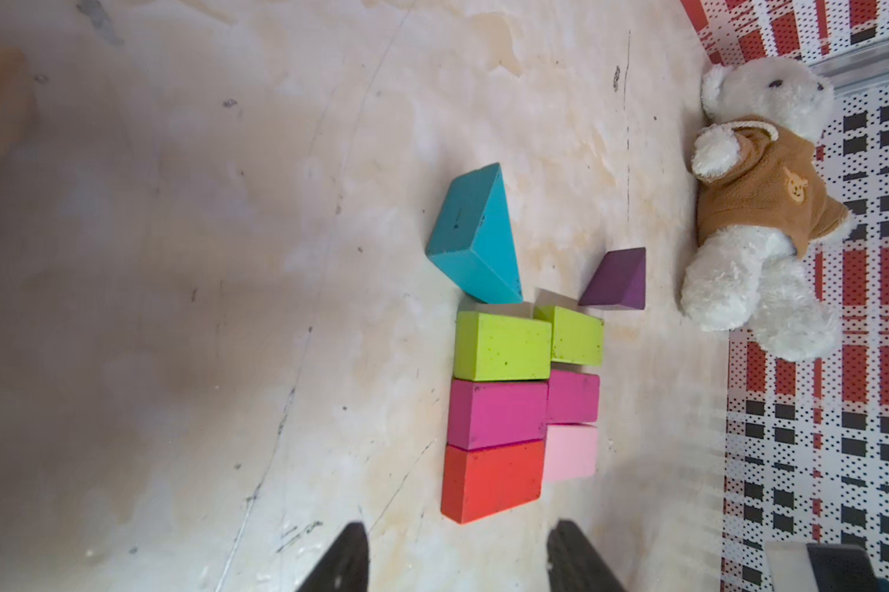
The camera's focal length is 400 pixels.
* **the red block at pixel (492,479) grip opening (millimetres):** 30
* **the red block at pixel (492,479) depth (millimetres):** 186
